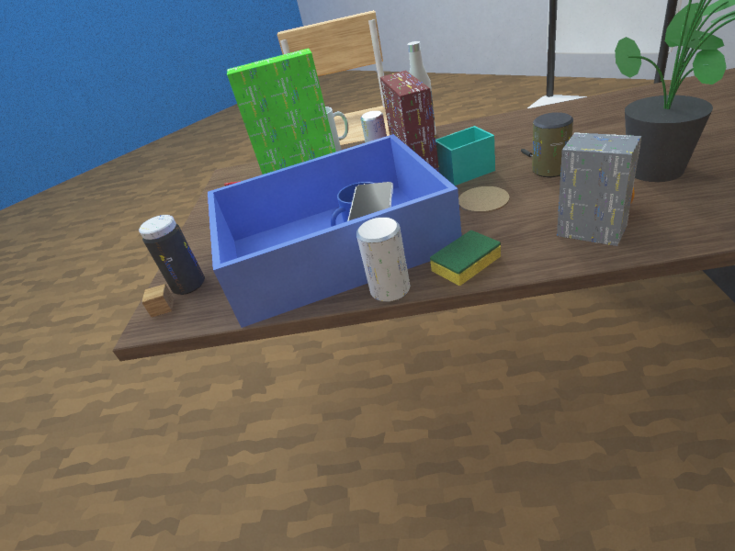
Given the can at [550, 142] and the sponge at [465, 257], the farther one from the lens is the can.
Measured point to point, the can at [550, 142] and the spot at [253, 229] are 24.7 in apart.
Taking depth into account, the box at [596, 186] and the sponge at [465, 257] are 8.7 in apart.
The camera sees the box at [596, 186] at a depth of 27.9 in.
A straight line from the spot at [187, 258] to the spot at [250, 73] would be 17.3 in long.
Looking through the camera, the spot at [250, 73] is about 39.5 in away.
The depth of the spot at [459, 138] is 40.8 in.
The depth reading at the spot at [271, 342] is 67.7 in.
